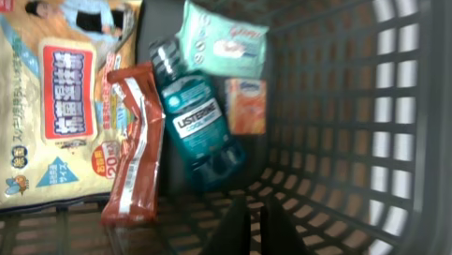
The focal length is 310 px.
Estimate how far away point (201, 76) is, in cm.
36.8
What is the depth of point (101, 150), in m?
0.306
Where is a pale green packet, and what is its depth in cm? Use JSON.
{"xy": [223, 42], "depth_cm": 39.0}
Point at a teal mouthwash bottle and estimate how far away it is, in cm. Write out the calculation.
Location: (211, 153)
Opposite edges: (156, 42), (223, 181)
Size in pixels = √((223 − 156)² + (181 − 42)²) = 154 px
Actual size ≈ 18.7 cm
Distance from the camera = focal length × actual size / size in pixels = 310 × 18.7 / 154 = 37.6 cm
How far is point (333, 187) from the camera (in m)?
0.346
